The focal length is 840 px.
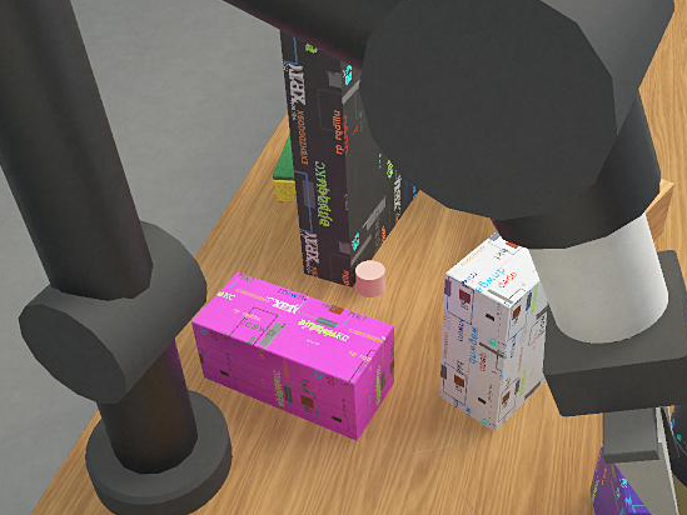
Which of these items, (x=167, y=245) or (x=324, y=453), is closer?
(x=167, y=245)

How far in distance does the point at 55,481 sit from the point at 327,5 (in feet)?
1.771

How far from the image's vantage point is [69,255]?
516mm

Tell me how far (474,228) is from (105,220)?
51.5 centimetres

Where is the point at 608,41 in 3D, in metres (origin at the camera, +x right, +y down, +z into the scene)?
(0.082, -0.067, 0.264)

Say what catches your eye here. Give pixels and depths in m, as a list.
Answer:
- cylinder (371, 279): 0.843 m
- box (297, 354): 0.700 m

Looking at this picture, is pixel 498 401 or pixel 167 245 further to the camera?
pixel 498 401

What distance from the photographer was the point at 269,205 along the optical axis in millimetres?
986

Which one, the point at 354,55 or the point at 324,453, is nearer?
the point at 354,55

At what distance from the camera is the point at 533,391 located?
752mm

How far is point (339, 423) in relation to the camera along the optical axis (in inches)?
28.22

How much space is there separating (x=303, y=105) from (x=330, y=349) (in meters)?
0.219

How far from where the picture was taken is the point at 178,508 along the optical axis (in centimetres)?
65.7

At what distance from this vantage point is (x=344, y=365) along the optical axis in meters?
0.688

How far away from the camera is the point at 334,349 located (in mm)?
702

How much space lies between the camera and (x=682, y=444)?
0.617 m

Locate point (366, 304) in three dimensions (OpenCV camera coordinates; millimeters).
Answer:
(23, 48, 850)

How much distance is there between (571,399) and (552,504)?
330mm
